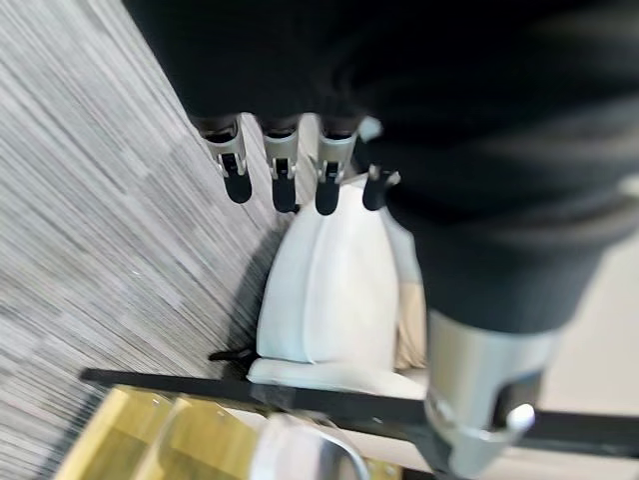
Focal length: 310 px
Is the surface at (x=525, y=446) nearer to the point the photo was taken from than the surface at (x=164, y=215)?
Yes
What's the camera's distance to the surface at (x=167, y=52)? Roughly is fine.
6 centimeters
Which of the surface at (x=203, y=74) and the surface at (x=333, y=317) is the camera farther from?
The surface at (x=333, y=317)
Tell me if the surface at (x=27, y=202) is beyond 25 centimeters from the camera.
Yes
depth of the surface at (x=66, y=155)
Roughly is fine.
58 centimeters
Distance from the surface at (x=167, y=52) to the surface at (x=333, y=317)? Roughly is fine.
63 centimeters
